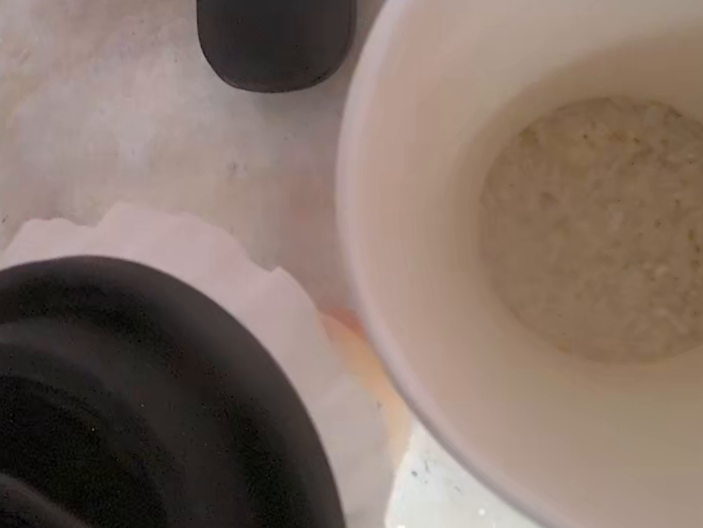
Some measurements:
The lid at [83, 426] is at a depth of 9 centimeters.
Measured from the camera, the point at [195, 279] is 10 centimeters away.
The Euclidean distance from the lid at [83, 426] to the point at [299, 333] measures 4 centimeters.
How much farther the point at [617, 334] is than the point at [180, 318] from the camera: 11 centimeters.
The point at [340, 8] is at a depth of 26 centimeters.
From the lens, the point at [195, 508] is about 9 centimeters away.
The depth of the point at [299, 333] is 11 centimeters.
